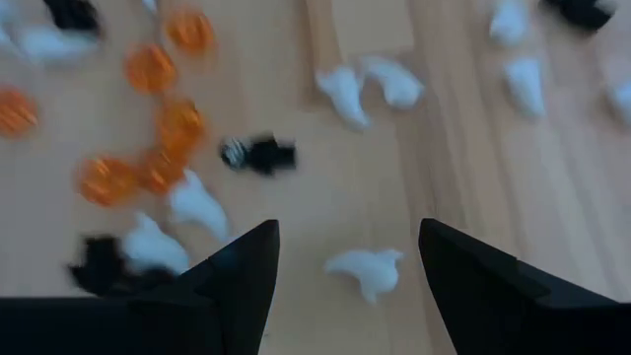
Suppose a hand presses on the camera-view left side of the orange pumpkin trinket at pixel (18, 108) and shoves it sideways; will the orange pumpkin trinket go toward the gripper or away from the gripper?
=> Toward the gripper.
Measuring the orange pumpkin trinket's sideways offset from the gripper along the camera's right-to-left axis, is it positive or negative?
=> Positive.
